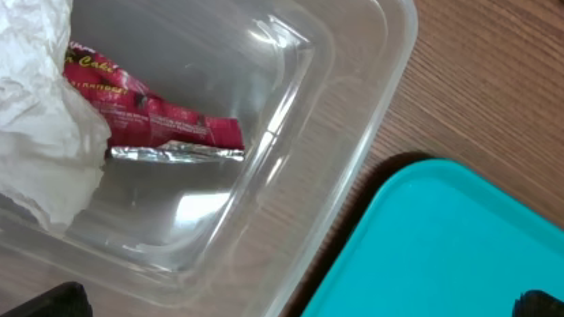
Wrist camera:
Distance from the surface at (176, 230) to the surface at (361, 259) (cm)?
12.1 cm

I'm trying to figure out how much farther back the surface at (427, 197) is than the surface at (72, 253). Any idea (cm)?
4.6 cm

How far does the camera sit from the surface at (337, 223) (cm)?
28.6 cm

